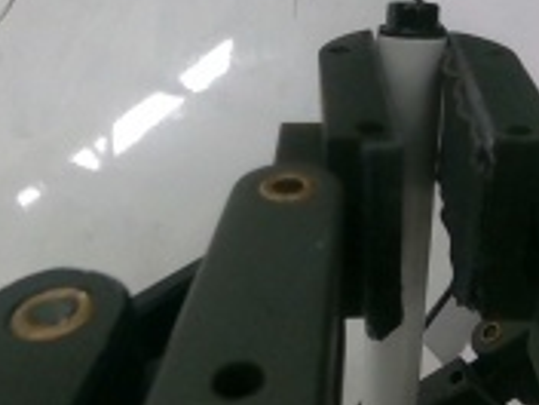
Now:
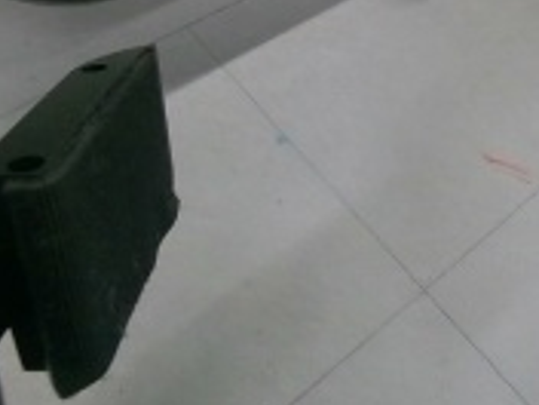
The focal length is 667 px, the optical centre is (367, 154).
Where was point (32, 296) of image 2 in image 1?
on the gripper
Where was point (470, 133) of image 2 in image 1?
out of view
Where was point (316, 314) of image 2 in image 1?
out of view
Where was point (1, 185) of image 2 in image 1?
on the gripper
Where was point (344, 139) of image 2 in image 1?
out of view
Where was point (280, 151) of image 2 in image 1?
out of view
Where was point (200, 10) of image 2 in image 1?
out of view
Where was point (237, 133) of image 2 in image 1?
out of view
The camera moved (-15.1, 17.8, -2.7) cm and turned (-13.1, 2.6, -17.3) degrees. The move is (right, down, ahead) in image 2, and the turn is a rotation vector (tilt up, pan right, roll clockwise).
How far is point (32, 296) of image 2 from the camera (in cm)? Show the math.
Match in image 1: it moves with the camera, so can't triangulate
Depth ≈ 7.6 cm
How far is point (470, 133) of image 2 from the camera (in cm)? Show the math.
Match in image 1: out of view, so can't triangulate
Depth ≈ 17.4 cm
